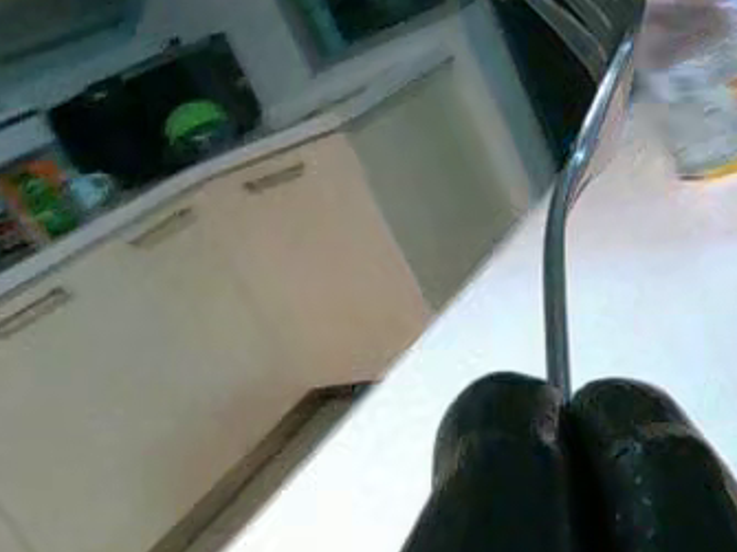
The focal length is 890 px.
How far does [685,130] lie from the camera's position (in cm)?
48.5

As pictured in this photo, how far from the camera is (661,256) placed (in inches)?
16.56

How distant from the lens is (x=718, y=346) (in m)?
0.313

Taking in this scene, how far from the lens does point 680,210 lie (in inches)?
18.29

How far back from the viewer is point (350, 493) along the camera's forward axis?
1.136 feet

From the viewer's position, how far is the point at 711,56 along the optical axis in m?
0.460

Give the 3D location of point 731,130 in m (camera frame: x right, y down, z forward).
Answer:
(0.198, -0.080, 0.472)

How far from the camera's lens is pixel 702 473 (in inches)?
2.77

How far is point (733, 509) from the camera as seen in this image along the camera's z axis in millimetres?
67

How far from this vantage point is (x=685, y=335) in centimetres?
33.4
